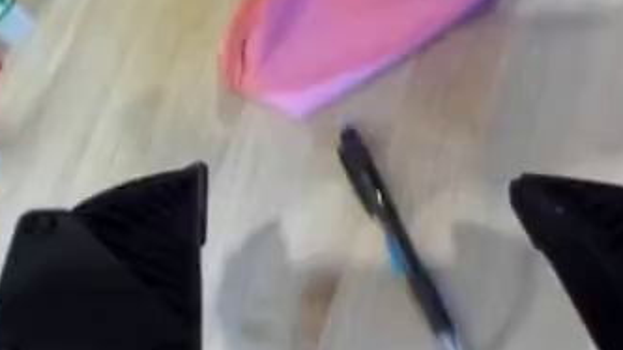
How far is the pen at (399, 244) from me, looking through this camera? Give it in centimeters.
Around 39.9 centimeters
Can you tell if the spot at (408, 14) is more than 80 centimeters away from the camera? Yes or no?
No
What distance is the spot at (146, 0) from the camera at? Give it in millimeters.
Around 458 millimeters
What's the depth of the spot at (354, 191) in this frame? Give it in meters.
Around 0.415 meters
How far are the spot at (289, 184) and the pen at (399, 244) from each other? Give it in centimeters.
Around 7.3 centimeters
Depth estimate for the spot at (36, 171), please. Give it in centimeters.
Around 43.9 centimeters
